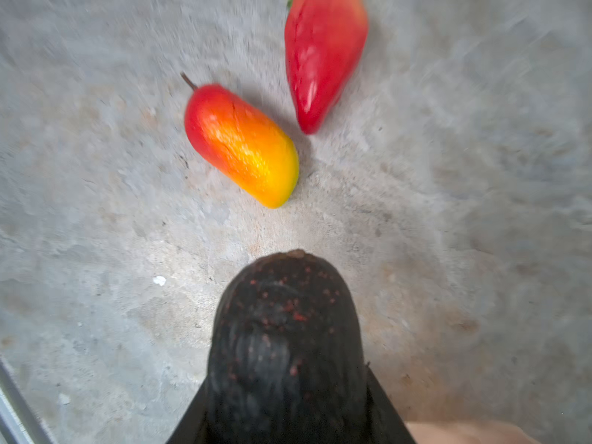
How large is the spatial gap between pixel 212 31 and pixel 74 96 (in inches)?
4.47

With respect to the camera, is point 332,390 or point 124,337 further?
point 124,337

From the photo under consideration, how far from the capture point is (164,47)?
199 mm

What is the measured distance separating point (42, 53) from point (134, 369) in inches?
9.24

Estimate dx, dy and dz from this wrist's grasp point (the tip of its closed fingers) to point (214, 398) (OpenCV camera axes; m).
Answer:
(-0.024, -0.011, -0.029)

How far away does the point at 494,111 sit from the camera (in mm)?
194

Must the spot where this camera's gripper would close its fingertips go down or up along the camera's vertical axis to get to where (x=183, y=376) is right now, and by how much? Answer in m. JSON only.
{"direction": "down", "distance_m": 0.060}

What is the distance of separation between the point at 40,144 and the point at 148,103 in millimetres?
86

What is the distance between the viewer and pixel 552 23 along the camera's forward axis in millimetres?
195

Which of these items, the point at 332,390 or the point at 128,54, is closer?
the point at 332,390

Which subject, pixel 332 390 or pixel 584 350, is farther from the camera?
pixel 584 350

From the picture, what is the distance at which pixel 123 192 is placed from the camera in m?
0.198

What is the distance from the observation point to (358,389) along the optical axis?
0.066 metres

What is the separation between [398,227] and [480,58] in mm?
141

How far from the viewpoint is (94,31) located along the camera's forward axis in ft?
0.656

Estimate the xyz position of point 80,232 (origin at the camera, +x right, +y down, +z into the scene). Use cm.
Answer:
(-16.4, 0.8, 19.8)

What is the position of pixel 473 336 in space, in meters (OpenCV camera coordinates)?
(0.143, 0.087, 0.192)

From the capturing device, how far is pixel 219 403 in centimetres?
6.2

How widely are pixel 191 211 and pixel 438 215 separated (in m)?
0.194

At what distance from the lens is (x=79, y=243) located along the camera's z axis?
0.649 ft

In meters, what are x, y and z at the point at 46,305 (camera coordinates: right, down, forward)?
(-0.191, 0.060, 0.197)

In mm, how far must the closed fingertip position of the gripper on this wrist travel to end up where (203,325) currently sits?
129

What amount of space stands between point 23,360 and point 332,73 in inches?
11.85

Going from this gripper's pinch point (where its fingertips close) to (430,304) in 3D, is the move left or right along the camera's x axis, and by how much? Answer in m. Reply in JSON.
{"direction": "right", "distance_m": 0.105}

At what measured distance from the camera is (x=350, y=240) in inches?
7.65
